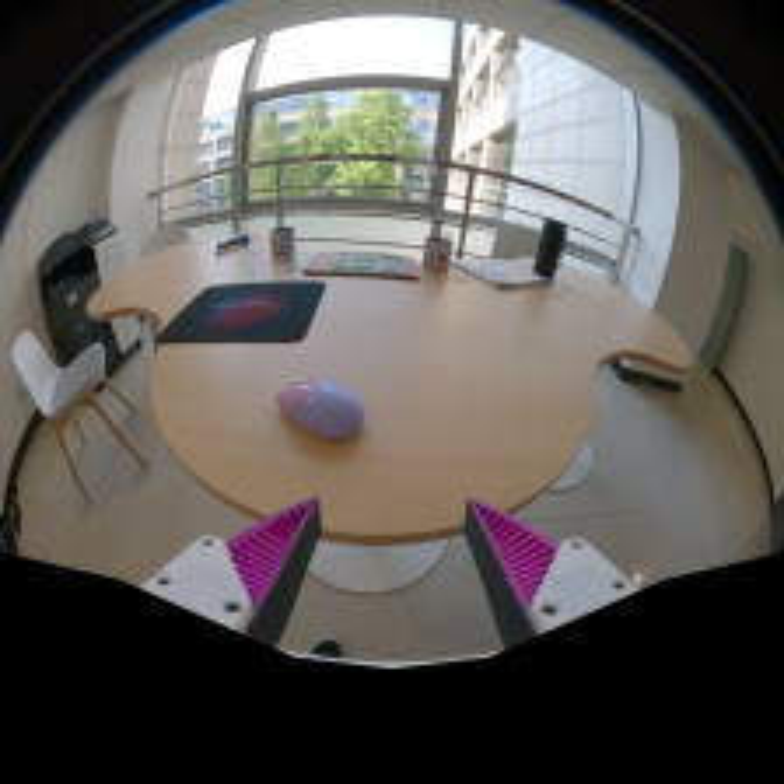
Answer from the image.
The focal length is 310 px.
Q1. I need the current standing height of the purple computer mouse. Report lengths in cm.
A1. 3.4

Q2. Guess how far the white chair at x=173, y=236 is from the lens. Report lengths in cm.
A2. 126.4

